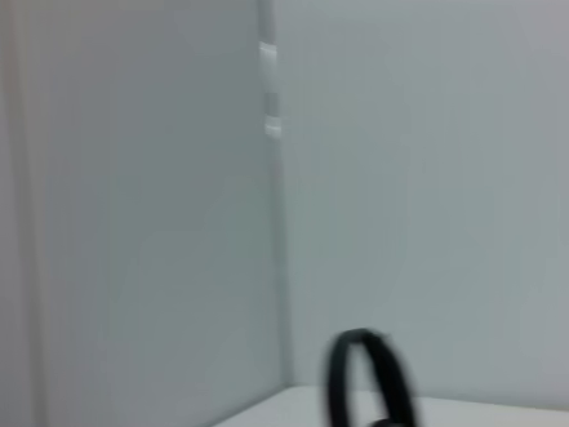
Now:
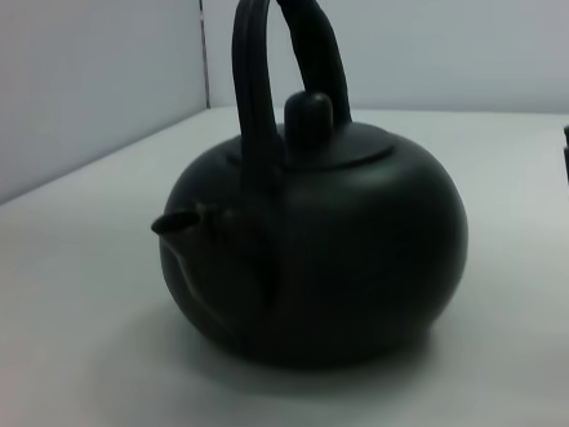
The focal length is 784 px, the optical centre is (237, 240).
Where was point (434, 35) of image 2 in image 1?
[503, 333]
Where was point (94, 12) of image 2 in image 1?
[202, 306]
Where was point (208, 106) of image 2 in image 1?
[294, 382]
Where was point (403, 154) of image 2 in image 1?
out of view
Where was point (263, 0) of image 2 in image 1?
[352, 352]
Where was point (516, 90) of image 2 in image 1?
out of view
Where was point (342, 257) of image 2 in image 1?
out of view
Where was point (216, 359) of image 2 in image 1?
out of view
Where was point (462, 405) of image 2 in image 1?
out of view
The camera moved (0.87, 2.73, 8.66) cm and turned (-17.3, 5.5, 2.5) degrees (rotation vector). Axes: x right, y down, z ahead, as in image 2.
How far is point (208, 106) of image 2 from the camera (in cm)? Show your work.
In image 1: (294, 382)
Lens distortion: small
Corrected for the turn = (294, 382) rotated by (17.3, -5.5, -2.5) degrees = (219, 142)
Shift in y = 142 - 106 = 36 px
Pixels from centre = 142 - 240 = -98 px
Depth = (focal length · move down - pixels from centre · move ahead) / shift = (784 · 2.73 - (-98) · 8.66) / 36 = (2140.32 - (-848.68)) / 36 = 2989 / 36 = 83.0 cm
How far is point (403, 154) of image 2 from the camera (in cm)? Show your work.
In image 1: out of view, so can't triangulate
Depth by eye ≈ 32.6 cm
